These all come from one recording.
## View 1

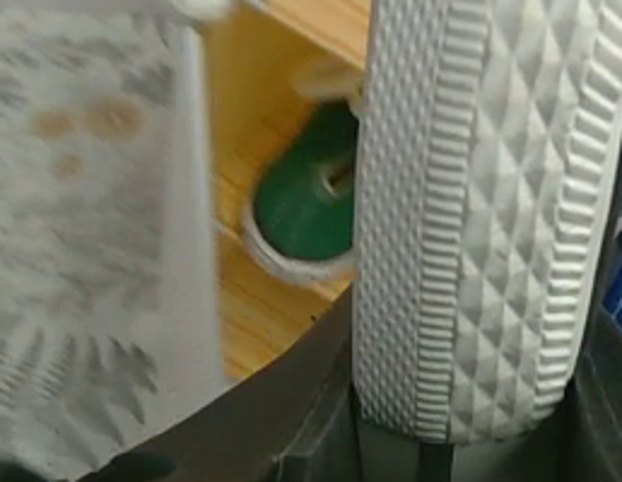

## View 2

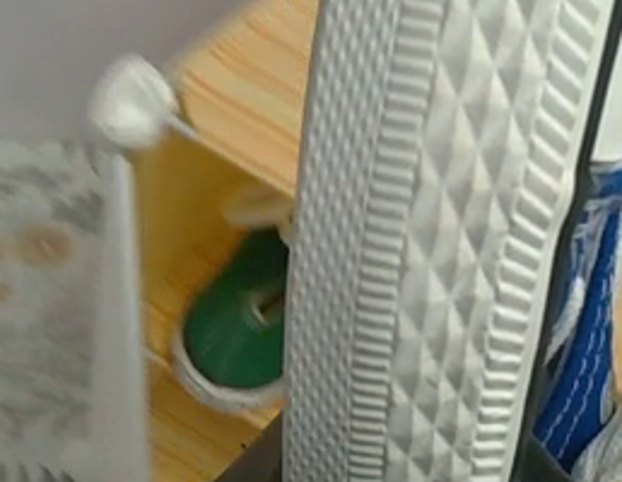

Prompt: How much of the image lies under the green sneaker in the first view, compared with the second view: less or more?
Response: More

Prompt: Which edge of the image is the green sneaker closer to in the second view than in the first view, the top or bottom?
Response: Bottom

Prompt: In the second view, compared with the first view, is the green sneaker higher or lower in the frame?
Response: Lower

